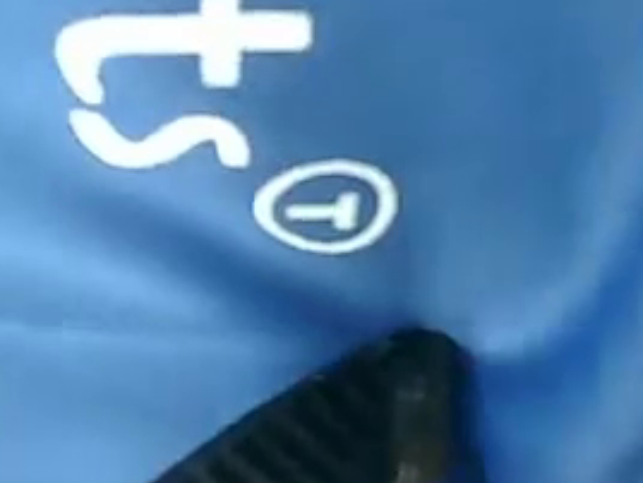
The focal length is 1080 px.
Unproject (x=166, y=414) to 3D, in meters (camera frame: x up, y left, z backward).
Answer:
(-0.021, 0.019, -0.142)

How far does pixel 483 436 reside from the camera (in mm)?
125

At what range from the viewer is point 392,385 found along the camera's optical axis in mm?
121

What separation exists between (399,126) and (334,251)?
1.9cm

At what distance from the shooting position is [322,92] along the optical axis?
0.384 ft

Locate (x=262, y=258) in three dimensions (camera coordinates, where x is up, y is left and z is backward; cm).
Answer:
(-0.2, 0.7, -13.0)

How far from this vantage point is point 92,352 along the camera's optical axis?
140mm

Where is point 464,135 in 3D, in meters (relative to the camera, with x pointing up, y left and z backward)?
(0.011, -0.015, -0.117)

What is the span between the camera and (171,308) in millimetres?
135

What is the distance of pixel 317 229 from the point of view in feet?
0.417

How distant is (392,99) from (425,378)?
3.1cm

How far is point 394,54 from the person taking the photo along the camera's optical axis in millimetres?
113

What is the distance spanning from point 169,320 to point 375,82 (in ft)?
0.134

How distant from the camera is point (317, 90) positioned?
4.61 inches

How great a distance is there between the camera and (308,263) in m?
0.130
